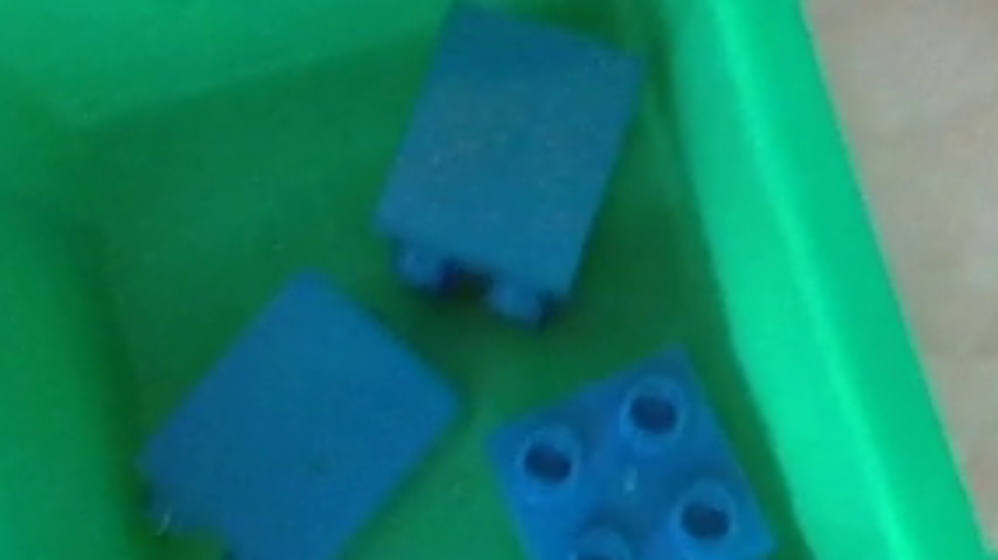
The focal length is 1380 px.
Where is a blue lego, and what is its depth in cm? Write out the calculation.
Location: (309, 421)
Endpoints: (214, 531), (387, 333)
Size in pixels = sqrt((387 - 214)**2 + (531 - 333)**2) = 263 px
Actual size ~ 3.8 cm
Distance = focal length * actual size / size in pixels = 1380 * 3.8 / 263 = 19.9 cm
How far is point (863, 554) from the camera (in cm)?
16.9
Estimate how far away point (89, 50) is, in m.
0.211
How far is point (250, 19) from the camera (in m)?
0.218
